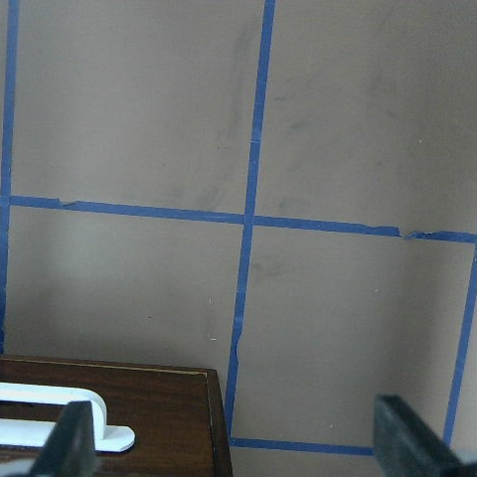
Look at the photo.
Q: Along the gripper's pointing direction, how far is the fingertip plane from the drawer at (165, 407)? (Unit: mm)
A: 224 mm.
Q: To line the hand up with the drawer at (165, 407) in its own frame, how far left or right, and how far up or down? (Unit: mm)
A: Left: 39 mm, then down: 107 mm.
